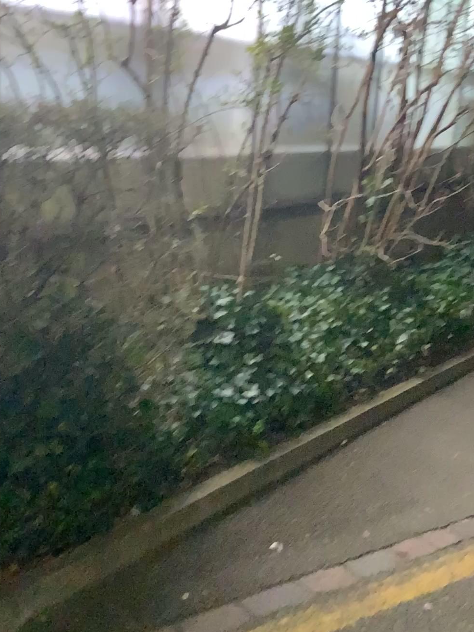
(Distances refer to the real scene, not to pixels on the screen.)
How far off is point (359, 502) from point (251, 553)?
1.96 ft

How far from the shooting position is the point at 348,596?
2512 millimetres

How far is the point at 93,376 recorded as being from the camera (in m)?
2.50

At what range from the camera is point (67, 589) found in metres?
2.42

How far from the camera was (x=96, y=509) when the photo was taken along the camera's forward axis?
2.64 metres

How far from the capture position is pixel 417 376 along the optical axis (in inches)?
172

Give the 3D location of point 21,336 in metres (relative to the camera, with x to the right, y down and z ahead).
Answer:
(-0.62, 0.06, 2.22)

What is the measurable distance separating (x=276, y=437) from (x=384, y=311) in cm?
151

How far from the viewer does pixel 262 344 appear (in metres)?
3.73

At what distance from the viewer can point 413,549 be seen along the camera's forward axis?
9.22 feet

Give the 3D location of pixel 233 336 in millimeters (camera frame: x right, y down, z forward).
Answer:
(-15, 99, 3642)

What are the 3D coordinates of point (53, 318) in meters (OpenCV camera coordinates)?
(-0.54, 0.01, 2.28)

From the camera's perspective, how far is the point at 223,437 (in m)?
3.25

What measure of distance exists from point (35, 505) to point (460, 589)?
4.75ft

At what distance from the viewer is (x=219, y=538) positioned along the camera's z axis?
9.10 ft
